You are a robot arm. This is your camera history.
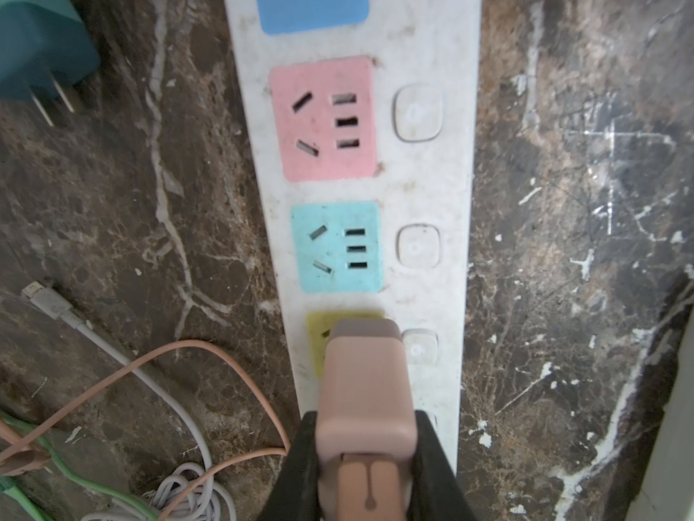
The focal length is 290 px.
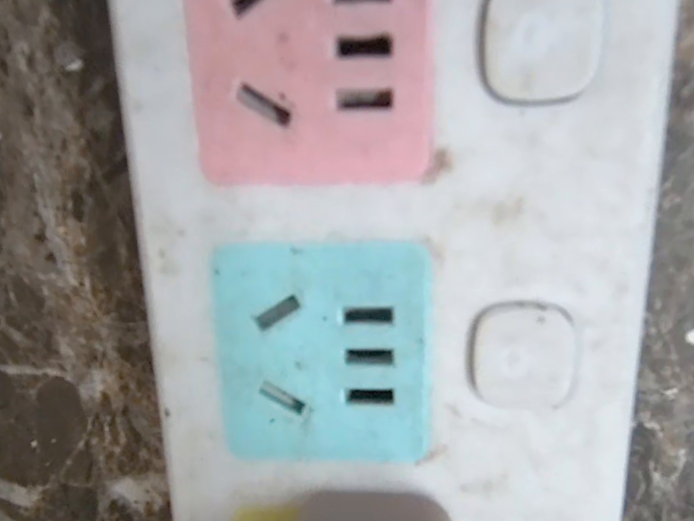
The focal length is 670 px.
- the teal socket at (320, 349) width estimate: 34 millimeters
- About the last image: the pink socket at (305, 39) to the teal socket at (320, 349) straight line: 42 millimeters
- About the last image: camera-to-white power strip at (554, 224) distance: 96 millimeters
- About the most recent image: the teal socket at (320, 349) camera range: 105 millimeters
